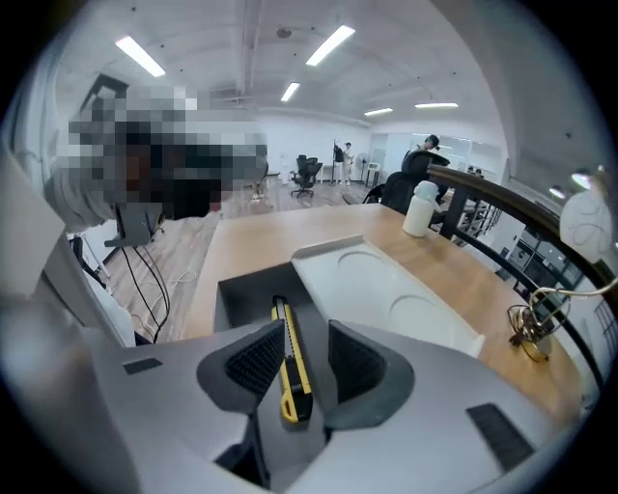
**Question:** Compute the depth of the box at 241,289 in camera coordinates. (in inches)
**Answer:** 8.2 in from the camera.

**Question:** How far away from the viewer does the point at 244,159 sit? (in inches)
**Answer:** 4.0 in or so.

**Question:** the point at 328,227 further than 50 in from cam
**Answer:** nope

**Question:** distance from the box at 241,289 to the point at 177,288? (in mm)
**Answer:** Just about 1528 mm.

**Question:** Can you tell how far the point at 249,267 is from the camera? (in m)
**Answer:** It's 0.300 m away.

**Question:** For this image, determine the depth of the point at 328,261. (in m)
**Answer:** 0.208 m from the camera.

